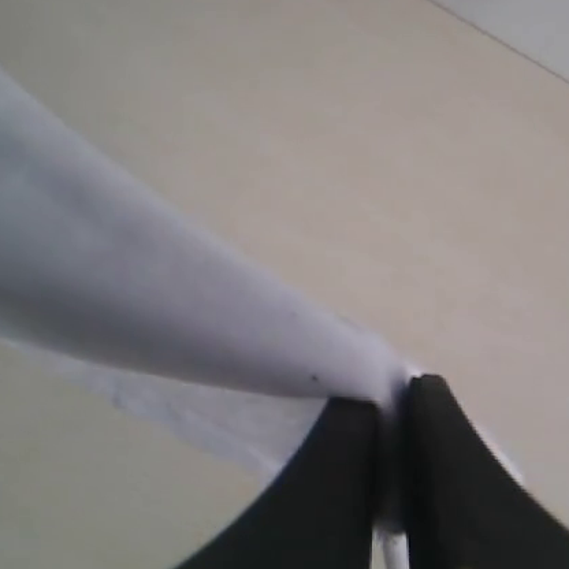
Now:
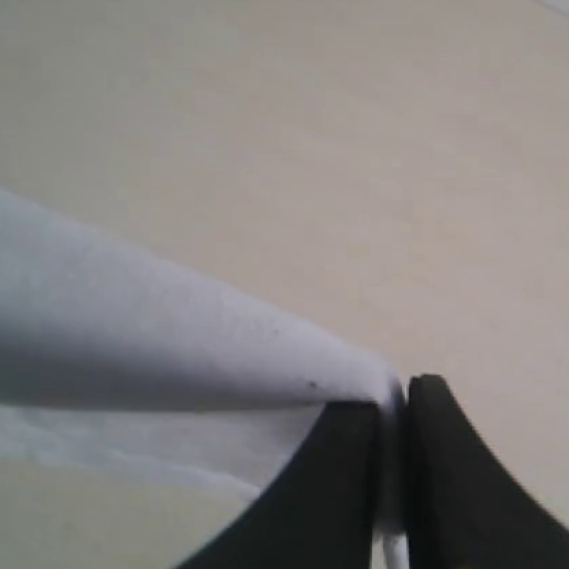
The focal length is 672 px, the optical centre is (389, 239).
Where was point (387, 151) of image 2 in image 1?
[379, 263]
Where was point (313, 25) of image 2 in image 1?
[314, 118]
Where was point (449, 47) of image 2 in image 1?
[460, 147]
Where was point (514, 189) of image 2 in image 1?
[517, 314]
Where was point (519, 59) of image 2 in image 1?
[536, 164]
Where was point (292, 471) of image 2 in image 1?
on the gripper
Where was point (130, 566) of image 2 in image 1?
out of view
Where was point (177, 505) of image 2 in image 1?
out of view
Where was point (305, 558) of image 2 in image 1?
on the gripper
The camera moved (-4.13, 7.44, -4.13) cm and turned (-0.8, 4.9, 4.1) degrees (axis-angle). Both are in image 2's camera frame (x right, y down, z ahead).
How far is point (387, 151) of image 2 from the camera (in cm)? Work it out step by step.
In image 1: (379, 263)
Lens distortion: small
Corrected for the turn = (379, 263) rotated by (0.8, -4.9, -4.1) degrees = (323, 256)
Disparity in y = 256 - 151 = 105 px
Pixels from centre = 256 - 239 = 17 px
Depth = (focal length * move down - pixels from centre * move ahead) / disparity = (672 * 7.44 - 17 * (-4.13)) / 105 = (4999.68 - (-70.21)) / 105 = 5069.89 / 105 = 48.3 cm
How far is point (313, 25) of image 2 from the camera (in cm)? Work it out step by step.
In image 1: (314, 118)
Lens distortion: small
Corrected for the turn = (314, 118) rotated by (0.8, -4.9, -4.1) degrees = (246, 114)
Disparity in y = 114 - 25 = 89 px
Pixels from centre = 114 - 239 = -125 px
Depth = (focal length * move down - pixels from centre * move ahead) / disparity = (672 * 7.44 - (-125) * (-4.13)) / 89 = (4999.68 - 516.25) / 89 = 4483.43 / 89 = 50.4 cm
